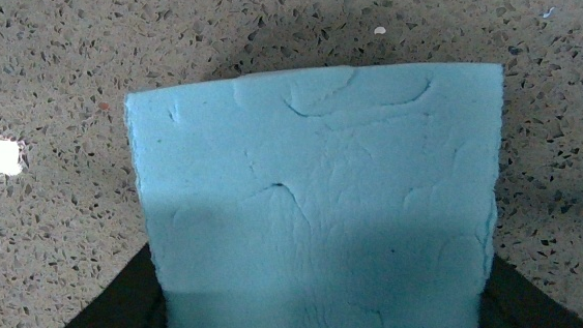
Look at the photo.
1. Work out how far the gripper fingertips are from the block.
0.033 m in a straight line.
